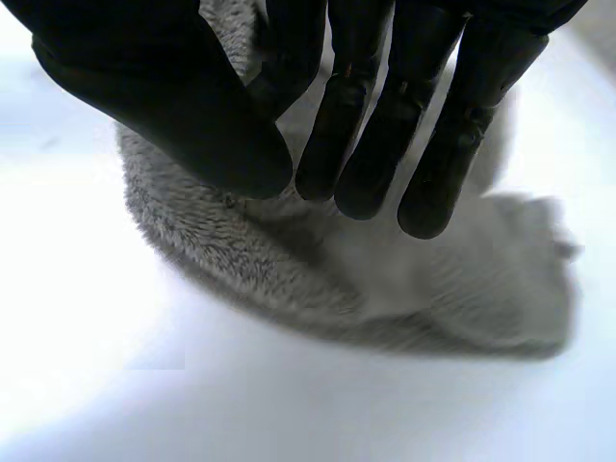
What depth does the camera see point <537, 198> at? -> 35.0 centimeters.
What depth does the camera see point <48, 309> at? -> 18.1 centimeters.
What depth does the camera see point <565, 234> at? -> 33.8 centimeters.
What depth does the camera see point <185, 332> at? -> 19.1 centimeters.
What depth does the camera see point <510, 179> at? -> 35.2 centimeters.
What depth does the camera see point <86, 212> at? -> 20.4 centimeters.
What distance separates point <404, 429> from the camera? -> 20.5 centimeters.
